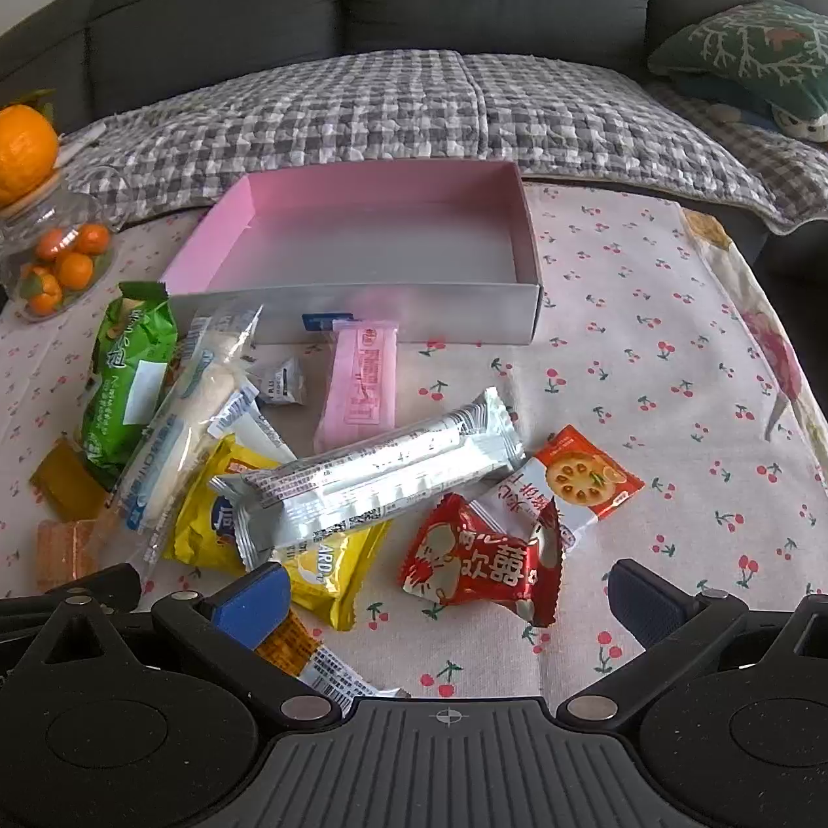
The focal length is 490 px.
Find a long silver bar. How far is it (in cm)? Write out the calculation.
Position in the image: (378, 472)
Opposite edges: (360, 442), (385, 518)
Apparent size = √((385 − 360)² + (518 − 442)²) = 80 px
Actual size ≈ 3.2 cm
Depth = focal length × actual size ÷ apparent size = 490 × 3.2 ÷ 80 = 19.6 cm
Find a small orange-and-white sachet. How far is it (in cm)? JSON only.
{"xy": [313, 662], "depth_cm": 17.9}
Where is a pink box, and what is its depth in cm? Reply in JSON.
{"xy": [357, 256], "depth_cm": 35.4}
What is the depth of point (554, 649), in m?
0.19
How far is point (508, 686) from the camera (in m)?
0.18
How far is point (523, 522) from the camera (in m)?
0.22
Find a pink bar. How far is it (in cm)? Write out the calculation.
Position in the image: (360, 381)
Opposite edges: (328, 386), (396, 388)
Apparent size = √((396 − 328)² + (388 − 386)²) = 68 px
Actual size ≈ 3.4 cm
Depth = focal length × actual size ÷ apparent size = 490 × 3.4 ÷ 68 = 24.5 cm
